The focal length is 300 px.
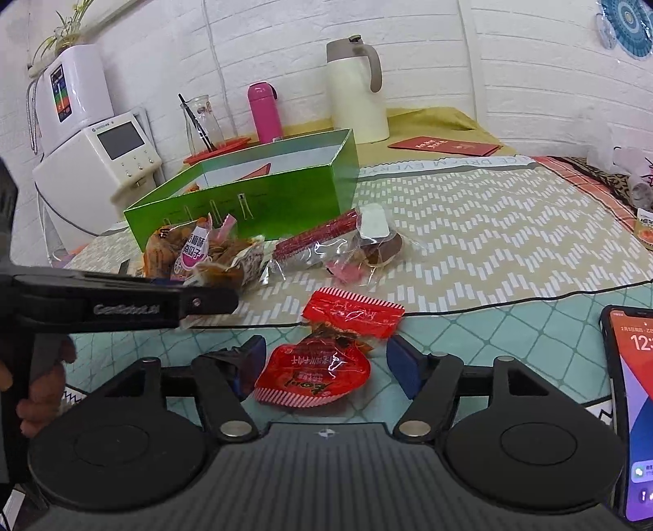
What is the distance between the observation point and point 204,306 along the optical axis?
151 mm

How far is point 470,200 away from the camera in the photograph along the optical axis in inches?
11.91

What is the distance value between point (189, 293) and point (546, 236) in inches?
10.95

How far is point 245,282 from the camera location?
24.8cm

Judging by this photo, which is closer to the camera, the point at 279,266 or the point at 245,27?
the point at 279,266

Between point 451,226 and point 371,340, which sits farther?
point 451,226

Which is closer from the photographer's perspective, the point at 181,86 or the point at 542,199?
the point at 542,199

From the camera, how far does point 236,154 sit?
0.48 m

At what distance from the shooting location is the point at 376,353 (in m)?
0.15

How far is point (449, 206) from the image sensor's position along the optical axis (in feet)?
0.98

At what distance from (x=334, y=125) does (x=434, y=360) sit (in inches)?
27.35

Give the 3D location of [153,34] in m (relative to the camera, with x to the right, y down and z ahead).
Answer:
(-0.537, -0.710, 0.616)

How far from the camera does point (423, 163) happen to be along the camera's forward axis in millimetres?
439

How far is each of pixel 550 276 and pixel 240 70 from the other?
847 millimetres

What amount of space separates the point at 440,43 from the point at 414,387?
0.82m

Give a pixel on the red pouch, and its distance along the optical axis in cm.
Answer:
[323,360], 13.8 cm

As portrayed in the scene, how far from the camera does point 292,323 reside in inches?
7.90

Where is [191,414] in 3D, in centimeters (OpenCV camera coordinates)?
(-7.8, 8.6, 14.6)
